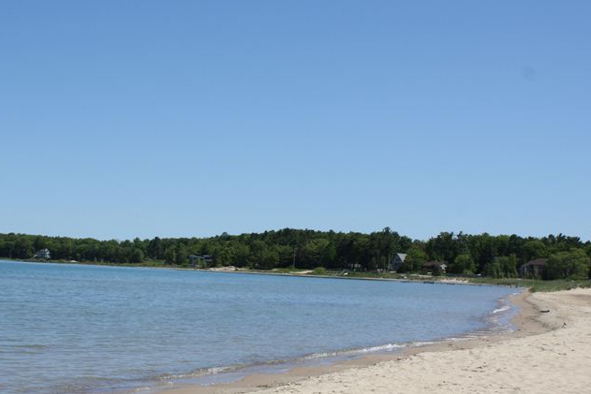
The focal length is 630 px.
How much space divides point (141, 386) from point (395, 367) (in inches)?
210

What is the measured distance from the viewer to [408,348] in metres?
19.3

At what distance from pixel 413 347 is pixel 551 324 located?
10.2m

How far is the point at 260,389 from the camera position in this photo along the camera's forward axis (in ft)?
36.5

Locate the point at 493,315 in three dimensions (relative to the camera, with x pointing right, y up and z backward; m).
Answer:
(11.10, -6.81, -37.03)

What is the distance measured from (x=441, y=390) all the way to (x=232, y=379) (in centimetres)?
446

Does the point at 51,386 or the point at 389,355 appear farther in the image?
the point at 389,355

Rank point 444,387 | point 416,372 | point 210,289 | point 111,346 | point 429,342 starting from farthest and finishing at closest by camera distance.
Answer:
point 210,289, point 429,342, point 111,346, point 416,372, point 444,387

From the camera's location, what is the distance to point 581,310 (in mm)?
35249

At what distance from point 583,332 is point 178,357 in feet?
43.5

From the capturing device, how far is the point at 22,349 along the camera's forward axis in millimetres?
15639

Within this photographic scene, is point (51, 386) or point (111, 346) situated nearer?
point (51, 386)

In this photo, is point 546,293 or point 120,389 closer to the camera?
point 120,389

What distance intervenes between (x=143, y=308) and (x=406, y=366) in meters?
21.4

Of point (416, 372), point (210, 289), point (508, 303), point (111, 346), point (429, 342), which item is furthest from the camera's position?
point (210, 289)

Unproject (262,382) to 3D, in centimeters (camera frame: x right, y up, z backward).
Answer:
(-66, -370, -1240)

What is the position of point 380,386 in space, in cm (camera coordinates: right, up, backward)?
(144, -327, -1090)

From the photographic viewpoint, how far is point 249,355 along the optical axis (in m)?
17.0

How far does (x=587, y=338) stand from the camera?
19.1 metres

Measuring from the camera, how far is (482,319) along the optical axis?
34041 mm

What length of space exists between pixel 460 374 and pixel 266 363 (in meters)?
5.24

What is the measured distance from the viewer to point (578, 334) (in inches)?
808

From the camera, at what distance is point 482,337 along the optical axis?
22.8m
